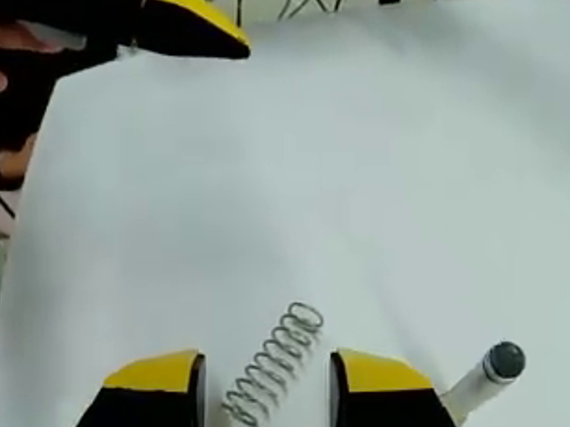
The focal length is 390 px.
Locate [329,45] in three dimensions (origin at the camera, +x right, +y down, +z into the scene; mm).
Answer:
(44, -156, 343)

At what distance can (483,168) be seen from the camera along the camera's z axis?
0.707ft

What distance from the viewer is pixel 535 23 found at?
0.396 meters

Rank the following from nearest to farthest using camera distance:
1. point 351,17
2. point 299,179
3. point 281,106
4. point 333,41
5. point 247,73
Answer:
1. point 299,179
2. point 281,106
3. point 247,73
4. point 333,41
5. point 351,17

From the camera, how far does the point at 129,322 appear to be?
16.2cm

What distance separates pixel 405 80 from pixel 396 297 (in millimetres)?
195

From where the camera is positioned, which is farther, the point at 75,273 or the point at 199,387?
the point at 75,273

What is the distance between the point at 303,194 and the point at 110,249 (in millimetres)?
107

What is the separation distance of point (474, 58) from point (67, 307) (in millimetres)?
374

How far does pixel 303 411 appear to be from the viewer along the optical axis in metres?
0.133

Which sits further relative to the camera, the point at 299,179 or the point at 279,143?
the point at 279,143

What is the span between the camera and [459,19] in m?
0.393

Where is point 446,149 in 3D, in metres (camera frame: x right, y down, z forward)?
(0.101, -0.038, 0.229)

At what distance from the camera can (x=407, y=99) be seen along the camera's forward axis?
0.891ft

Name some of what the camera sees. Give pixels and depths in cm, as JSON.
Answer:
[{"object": "metal pin", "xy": [491, 372], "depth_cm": 8.4}, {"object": "spring", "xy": [275, 366], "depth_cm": 14.6}]

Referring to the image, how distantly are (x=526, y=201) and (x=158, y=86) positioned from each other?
291 millimetres

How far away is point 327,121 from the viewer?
257mm

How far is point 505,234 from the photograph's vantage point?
18.1cm
